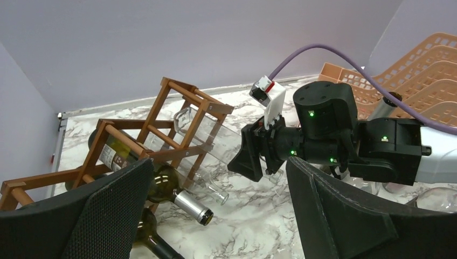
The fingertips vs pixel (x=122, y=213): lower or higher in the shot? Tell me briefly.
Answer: The fingertips are higher in the shot.
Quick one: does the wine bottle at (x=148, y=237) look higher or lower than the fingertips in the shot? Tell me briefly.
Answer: In the shot, the wine bottle at (x=148, y=237) appears lower than the fingertips.
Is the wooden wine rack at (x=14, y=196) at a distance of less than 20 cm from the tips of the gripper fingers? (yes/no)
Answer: No
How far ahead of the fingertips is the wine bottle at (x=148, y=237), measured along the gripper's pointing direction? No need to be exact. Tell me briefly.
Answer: 5 cm in the pointing direction.
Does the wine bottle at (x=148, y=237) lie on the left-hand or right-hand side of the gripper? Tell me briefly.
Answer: My answer: left.
